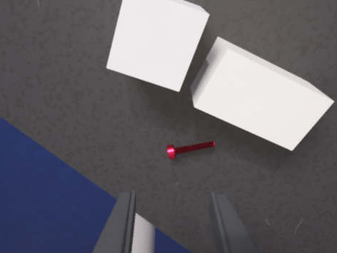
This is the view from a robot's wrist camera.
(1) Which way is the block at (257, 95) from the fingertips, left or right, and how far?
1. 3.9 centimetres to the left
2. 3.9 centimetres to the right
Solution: 2
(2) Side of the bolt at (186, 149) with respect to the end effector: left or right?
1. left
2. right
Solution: 2
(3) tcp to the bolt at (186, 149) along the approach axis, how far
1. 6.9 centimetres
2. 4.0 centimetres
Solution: 2
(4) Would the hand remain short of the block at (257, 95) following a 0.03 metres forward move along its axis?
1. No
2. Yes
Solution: 1
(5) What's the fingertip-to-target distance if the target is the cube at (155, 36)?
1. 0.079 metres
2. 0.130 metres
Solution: 1
